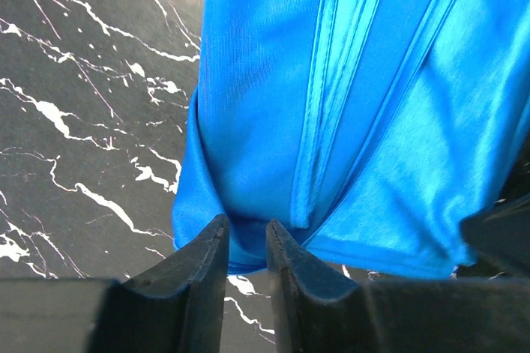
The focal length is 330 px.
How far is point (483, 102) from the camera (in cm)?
14.2
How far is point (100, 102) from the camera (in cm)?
19.5
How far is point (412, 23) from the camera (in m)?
0.143
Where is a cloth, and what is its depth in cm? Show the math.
Pixel: (366, 100)
Endpoints: (187, 139), (523, 139)
Span in pixels = 523 - 187 = 336 px
Real span ~ 16.2 cm
Distance = focal length * real span / span in pixels = 330 * 16.2 / 336 = 15.9 cm
